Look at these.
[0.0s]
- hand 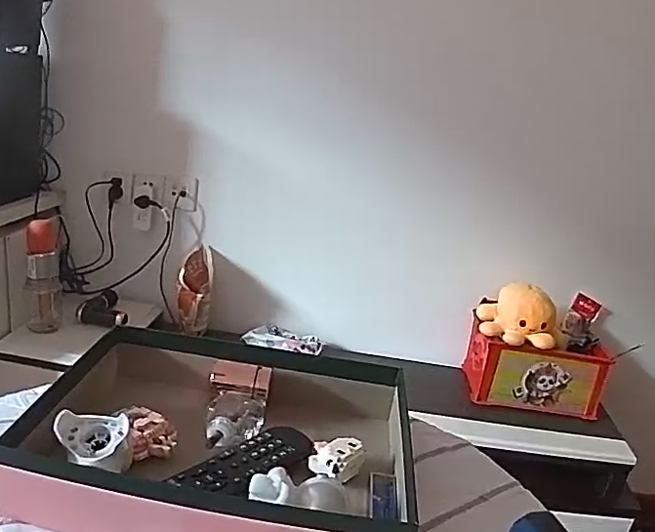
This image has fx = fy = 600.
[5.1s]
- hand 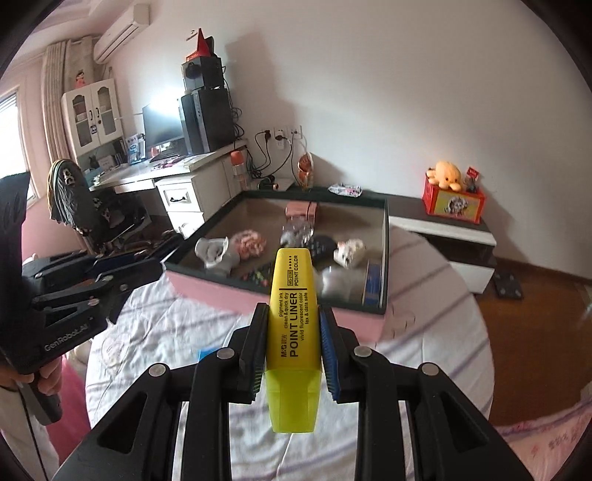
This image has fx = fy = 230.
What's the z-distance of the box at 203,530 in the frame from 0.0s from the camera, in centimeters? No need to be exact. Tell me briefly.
Close to 33 centimetres.
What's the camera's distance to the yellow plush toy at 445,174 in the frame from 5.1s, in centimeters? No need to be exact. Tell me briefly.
Close to 86 centimetres.
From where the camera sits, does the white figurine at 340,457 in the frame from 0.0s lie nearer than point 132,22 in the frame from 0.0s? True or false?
true
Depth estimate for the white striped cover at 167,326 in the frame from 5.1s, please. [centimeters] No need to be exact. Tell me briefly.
Roughly 25 centimetres from the viewpoint.
